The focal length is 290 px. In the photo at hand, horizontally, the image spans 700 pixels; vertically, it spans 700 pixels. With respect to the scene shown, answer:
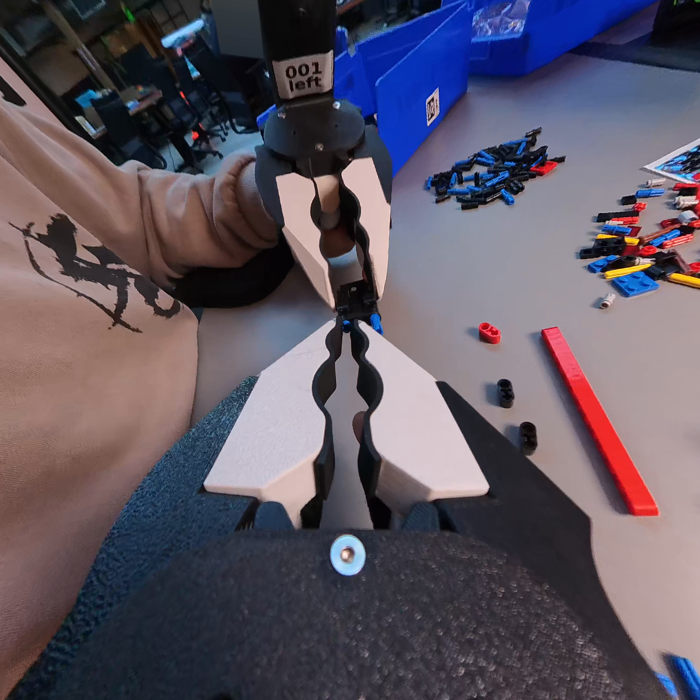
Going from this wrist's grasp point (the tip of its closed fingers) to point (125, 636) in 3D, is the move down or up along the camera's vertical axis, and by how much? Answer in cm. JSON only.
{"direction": "down", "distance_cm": 5.4}

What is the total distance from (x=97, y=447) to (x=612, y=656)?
24.5 cm

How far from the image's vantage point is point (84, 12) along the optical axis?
425.6cm

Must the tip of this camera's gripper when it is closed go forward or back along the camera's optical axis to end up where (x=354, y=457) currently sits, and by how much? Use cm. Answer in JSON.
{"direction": "forward", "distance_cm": 3.1}

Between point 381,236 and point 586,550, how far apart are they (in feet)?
0.570

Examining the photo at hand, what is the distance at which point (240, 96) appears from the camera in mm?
2590

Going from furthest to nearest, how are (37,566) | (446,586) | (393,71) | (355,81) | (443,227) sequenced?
(355,81) → (393,71) → (443,227) → (37,566) → (446,586)

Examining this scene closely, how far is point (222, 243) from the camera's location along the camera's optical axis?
34.6cm

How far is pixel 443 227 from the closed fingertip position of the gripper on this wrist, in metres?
0.200

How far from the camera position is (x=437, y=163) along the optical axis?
374 millimetres

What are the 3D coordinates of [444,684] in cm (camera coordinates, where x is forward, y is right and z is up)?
(3.8, 1.2, -4.3)

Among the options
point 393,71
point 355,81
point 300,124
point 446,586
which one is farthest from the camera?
point 355,81

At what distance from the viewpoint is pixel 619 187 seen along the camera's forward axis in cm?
24.1

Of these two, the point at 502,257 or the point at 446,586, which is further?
the point at 502,257

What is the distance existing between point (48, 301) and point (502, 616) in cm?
27.7

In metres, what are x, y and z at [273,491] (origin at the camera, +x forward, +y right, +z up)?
(0.064, -0.017, -0.031)

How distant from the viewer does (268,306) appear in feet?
1.039

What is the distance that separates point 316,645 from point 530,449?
142 millimetres

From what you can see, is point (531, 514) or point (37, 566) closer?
point (531, 514)

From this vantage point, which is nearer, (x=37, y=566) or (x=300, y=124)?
(x=37, y=566)

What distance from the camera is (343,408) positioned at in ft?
0.680

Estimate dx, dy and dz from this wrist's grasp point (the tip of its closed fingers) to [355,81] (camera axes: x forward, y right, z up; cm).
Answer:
(38.0, 1.0, 47.2)

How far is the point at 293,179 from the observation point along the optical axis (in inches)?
7.87

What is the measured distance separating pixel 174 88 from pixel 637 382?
5.076 m

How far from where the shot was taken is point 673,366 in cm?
15.3

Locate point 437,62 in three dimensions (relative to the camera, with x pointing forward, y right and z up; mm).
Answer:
(384, 114, 376)

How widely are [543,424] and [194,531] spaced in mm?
168
